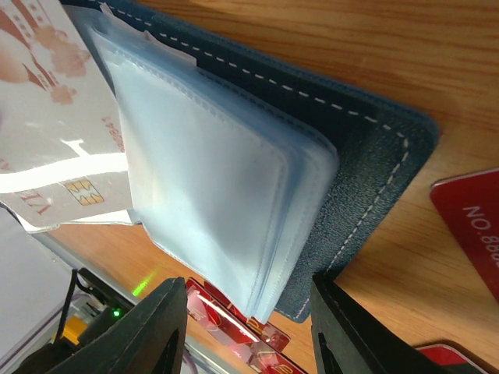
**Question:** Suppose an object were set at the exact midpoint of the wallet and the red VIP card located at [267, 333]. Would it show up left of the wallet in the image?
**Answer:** Yes.

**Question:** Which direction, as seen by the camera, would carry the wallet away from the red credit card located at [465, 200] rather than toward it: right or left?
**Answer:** Left.

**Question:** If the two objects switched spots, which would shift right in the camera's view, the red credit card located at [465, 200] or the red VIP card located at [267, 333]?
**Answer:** The red VIP card.

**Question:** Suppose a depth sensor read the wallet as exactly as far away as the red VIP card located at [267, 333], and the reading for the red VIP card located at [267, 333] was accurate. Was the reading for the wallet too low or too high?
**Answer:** Too high.

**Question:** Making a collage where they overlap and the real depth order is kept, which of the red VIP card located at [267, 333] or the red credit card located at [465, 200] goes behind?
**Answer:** The red VIP card.

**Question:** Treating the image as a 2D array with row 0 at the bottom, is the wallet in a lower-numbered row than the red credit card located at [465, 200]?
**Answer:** No.

